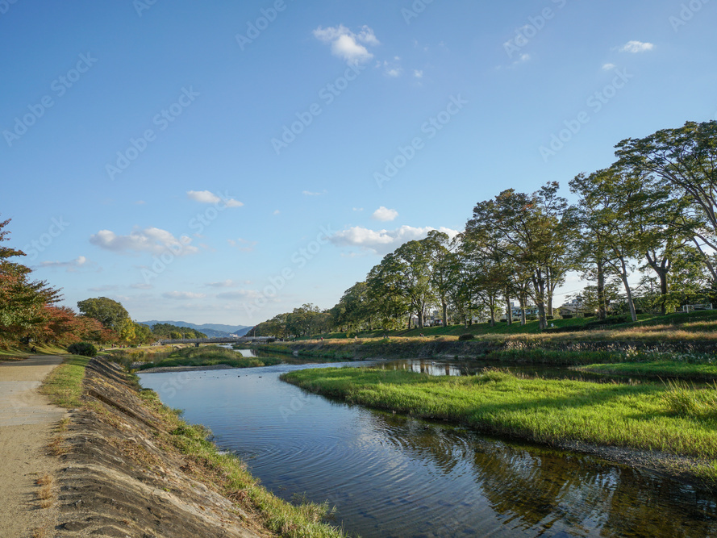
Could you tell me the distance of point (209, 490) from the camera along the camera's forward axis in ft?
22.5

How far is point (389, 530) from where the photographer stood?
6.87 metres

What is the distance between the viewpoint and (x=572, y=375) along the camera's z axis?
21.4 m

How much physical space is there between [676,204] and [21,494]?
4213 cm

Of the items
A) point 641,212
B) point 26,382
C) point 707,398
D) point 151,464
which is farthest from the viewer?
point 641,212

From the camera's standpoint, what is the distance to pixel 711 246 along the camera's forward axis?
29.3 metres

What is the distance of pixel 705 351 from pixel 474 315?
37.9m

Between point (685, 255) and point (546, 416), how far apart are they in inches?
1213

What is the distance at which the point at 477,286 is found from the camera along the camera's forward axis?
154 feet

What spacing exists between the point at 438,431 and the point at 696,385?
11.7 m

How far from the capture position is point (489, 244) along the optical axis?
4666 centimetres

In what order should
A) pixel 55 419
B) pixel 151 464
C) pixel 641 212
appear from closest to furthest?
1. pixel 151 464
2. pixel 55 419
3. pixel 641 212

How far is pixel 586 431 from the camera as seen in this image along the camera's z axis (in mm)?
10342

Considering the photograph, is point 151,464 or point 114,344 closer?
point 151,464

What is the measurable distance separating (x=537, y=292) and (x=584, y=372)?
845 inches

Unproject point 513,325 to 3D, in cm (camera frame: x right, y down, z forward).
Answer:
(1901, 695, 4784)

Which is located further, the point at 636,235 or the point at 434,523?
the point at 636,235

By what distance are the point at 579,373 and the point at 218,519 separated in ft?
72.8

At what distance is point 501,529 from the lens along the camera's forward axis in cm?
667

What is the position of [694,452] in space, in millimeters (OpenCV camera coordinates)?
(7414, 4048, 8555)

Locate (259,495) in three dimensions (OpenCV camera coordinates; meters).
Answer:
(-1.82, 4.19, 7.29)

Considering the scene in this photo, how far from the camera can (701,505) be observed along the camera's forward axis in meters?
6.92

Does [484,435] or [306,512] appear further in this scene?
[484,435]
